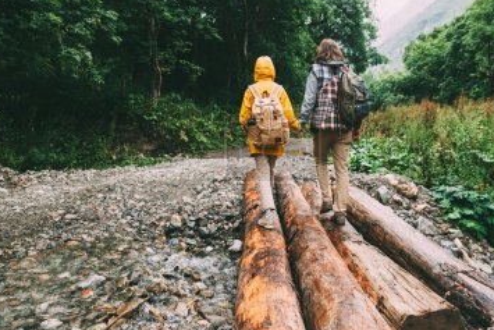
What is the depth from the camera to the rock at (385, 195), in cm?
574.6
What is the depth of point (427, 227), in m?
4.896
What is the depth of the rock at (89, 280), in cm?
336.5
